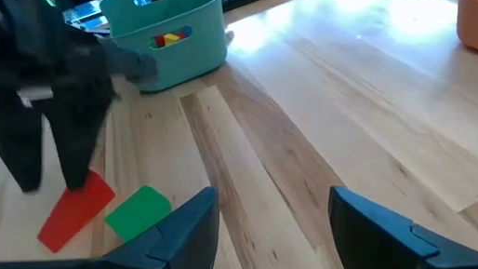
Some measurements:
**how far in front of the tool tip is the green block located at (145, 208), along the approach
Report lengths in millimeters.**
88 mm

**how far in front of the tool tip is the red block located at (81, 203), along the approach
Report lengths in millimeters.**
102 mm

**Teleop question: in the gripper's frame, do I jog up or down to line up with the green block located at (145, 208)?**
down

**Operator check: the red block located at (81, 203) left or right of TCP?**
left

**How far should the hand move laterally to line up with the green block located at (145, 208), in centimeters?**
8.4 cm left

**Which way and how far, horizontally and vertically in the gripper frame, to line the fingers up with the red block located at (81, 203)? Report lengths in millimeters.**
138 mm left, 64 mm down

